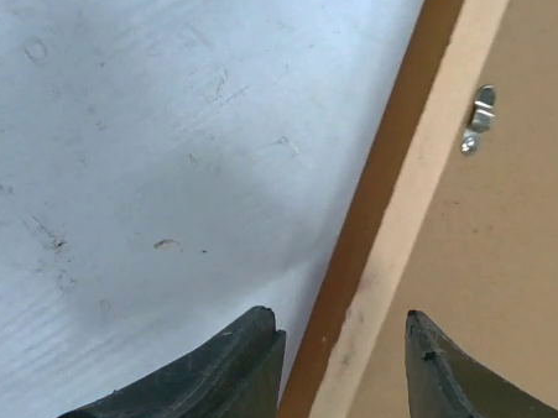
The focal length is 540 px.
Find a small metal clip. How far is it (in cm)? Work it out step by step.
Location: (483, 115)
Endpoints: (469, 154), (491, 85)
Span in the image = sqrt((491 - 469)^2 + (154 - 85)^2) = 72 px
True span ≈ 2.3 cm
Depth = focal length * true span / span in the image = 540 * 2.3 / 72 = 17.2 cm
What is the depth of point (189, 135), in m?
0.143
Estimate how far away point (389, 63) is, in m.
0.163
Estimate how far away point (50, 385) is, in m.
0.149
